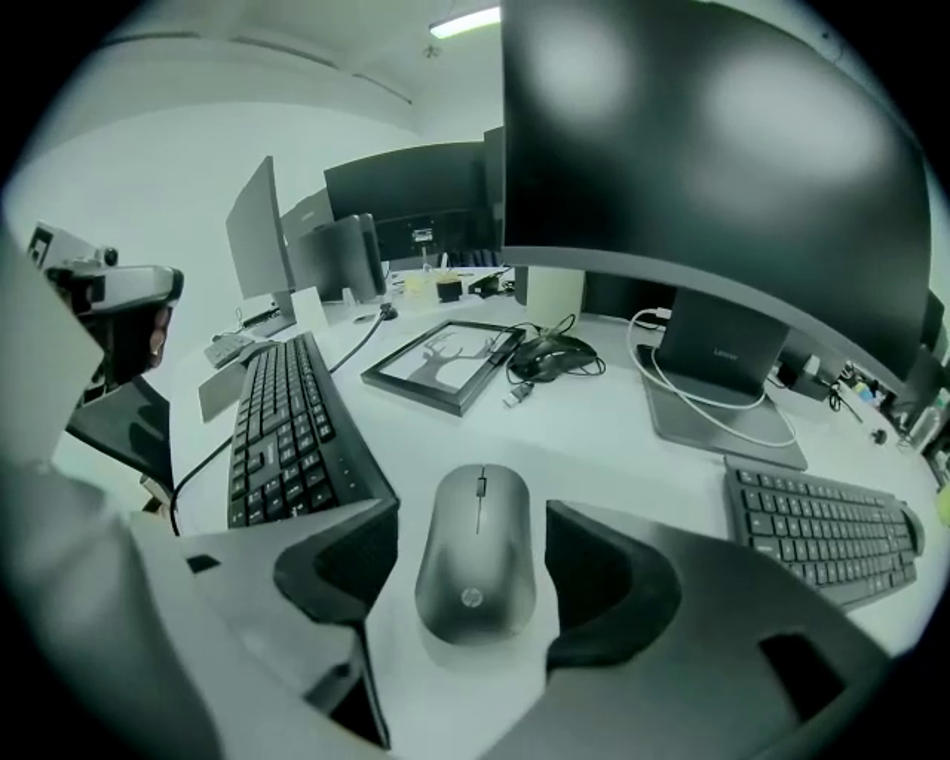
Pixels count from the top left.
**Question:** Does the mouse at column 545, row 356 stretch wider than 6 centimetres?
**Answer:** No

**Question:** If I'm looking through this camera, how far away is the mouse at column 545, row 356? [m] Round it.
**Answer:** The mouse at column 545, row 356 sits about 0.24 metres away.

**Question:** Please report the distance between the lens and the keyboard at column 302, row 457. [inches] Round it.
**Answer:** Around 6 inches.

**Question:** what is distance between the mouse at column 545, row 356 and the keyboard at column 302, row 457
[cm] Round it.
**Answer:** Around 26 centimetres.

